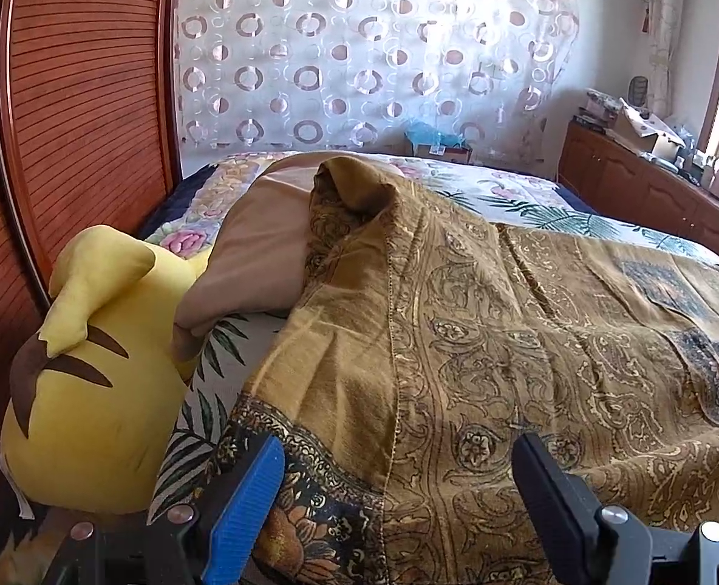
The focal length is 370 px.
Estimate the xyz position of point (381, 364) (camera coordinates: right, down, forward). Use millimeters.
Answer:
(9, 30, 154)

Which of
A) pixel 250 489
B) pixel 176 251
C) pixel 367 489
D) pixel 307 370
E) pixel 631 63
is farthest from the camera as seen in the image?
pixel 631 63

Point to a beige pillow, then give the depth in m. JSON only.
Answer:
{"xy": [249, 265], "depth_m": 0.242}

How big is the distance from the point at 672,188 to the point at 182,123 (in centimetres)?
250.9

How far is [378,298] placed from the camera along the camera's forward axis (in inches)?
7.47

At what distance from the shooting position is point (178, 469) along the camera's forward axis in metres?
0.146

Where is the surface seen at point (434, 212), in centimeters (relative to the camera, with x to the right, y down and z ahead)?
(5.1, -5.7, 25.5)

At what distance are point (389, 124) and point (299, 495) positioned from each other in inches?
83.14

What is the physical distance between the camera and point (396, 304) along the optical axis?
19.1cm

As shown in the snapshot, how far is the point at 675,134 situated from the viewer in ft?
4.437

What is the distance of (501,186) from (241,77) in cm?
146.8

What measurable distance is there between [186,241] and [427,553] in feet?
2.417

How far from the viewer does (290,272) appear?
9.00 inches

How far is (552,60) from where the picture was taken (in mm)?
1674

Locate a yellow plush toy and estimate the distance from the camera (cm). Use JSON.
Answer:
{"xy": [97, 374], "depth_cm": 29.5}

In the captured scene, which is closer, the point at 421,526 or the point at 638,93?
the point at 421,526

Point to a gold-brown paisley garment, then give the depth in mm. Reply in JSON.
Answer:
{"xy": [528, 332], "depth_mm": 195}

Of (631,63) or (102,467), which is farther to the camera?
(631,63)

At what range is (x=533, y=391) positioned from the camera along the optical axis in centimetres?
15.8

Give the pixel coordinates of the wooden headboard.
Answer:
[42, 149]

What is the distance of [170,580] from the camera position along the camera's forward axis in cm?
4.7
